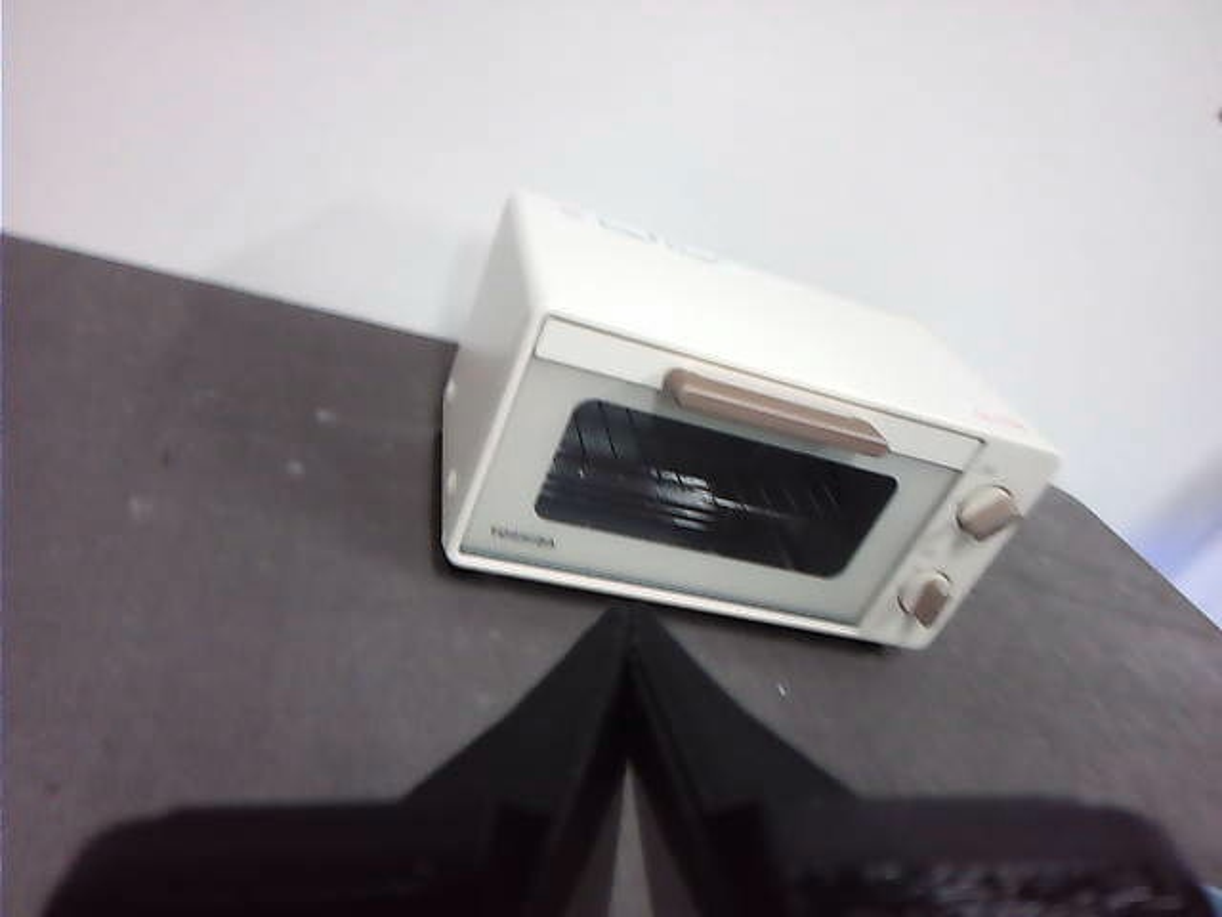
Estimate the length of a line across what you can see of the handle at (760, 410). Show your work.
Actual size ≈ 13.4 cm
Edge pixels: (665, 384), (888, 446)
Size in pixels = √((888 - 665)² + (446 - 384)²) = 231 px
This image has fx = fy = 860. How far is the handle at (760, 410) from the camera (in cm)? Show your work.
Depth = focal length × actual size / size in pixels = 860 × 13.4 / 231 = 49.9 cm
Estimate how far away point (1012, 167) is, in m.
0.847
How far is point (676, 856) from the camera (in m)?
0.086
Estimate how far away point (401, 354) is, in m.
0.772
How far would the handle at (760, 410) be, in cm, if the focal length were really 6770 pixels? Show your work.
Depth = focal length × actual size / size in pixels = 6770 × 13.4 / 231 = 392.7 cm
